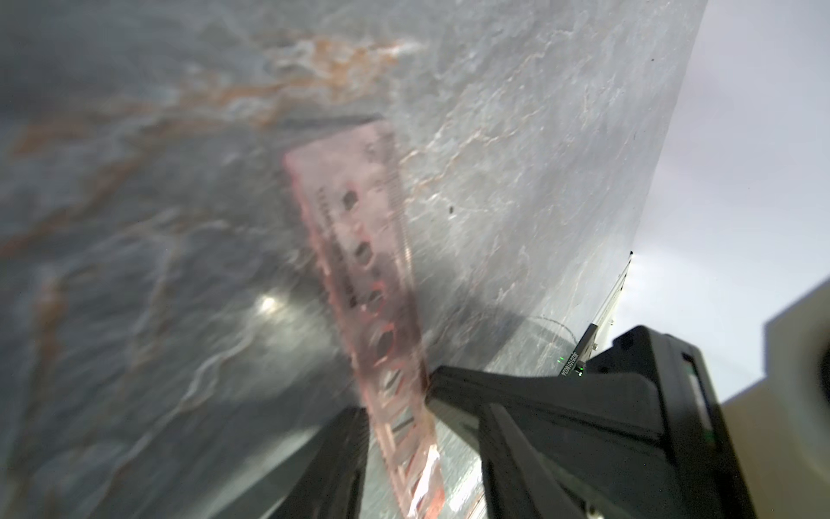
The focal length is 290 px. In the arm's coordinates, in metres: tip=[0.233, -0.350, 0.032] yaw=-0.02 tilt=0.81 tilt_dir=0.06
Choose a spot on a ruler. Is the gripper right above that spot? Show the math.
Ruler: pixel (359, 252)
Going straight down, the gripper lands at: (387, 394)
Gap right in the image ≈ -0.007 m
Gap up in the image ≈ 0.054 m
Image right, in the arm's axes = (cos(yaw), sin(yaw)) = (cos(-0.02), sin(-0.02)) = (1.000, -0.020)
Image up, in the arm's axes = (-sin(yaw), cos(yaw)) = (0.020, 1.000)
Move = gap right * image right + gap up * image up = -0.007 * (1.000, -0.020) + 0.054 * (0.020, 1.000) = (-0.006, 0.054) m
New position = tip + move = (0.233, -0.350) + (-0.006, 0.054) = (0.227, -0.296) m
Distance to move = sqrt((-0.006)^2 + 0.054^2) = 0.054 m
Lined up (within 0.02 m)? 0.054 >= 0.02, so no
